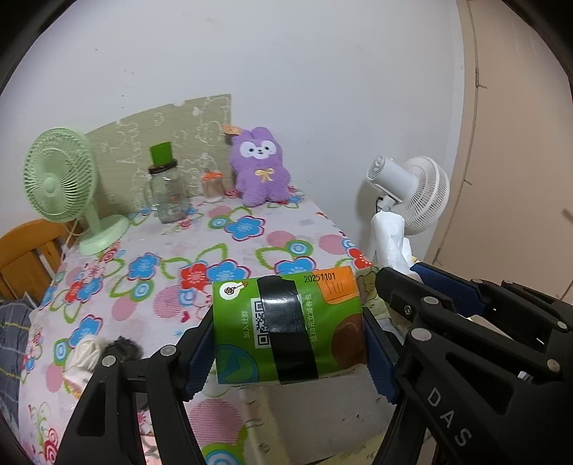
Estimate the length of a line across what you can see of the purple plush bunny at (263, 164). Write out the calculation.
Physical span ~ 11.9 cm
Opposite edges: (235, 172), (282, 160)
Span in the image = sqrt((282 - 235)**2 + (172 - 160)**2) = 49 px
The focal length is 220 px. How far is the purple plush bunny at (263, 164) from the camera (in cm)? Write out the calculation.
Depth = focal length * physical span / span in the image = 220 * 11.9 / 49 = 53.4 cm
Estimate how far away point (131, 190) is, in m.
0.510
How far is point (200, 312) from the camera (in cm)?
27.9
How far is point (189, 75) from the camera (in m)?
0.395
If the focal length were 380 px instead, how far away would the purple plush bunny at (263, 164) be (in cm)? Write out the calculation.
Depth = focal length * physical span / span in the image = 380 * 11.9 / 49 = 92.3 cm
